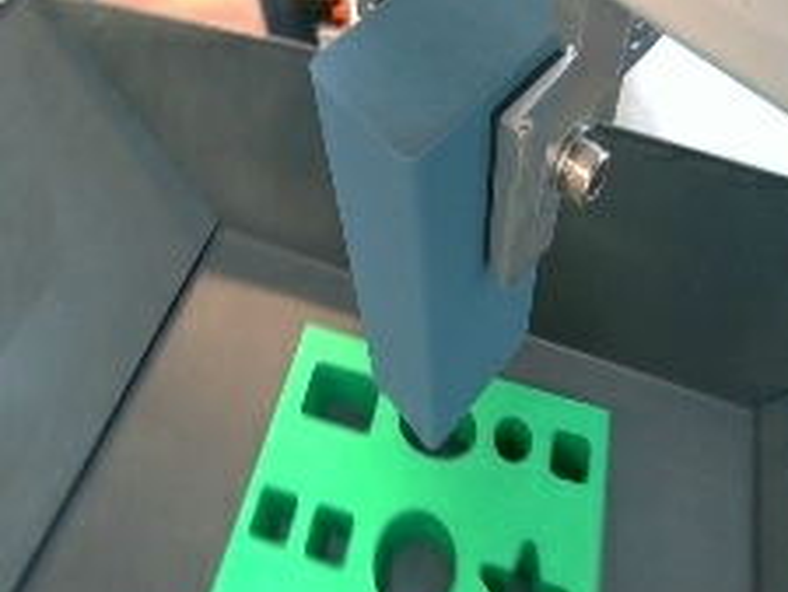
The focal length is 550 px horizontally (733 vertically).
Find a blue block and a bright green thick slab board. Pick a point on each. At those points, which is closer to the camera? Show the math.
Blue block: pixel (408, 99), depth ≈ 11.2 cm
Bright green thick slab board: pixel (376, 590), depth ≈ 34.1 cm
Compare the depths: 11.2 < 34.1
Closer: blue block
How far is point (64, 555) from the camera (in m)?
0.40
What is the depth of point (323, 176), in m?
0.46
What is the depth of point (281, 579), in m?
0.34
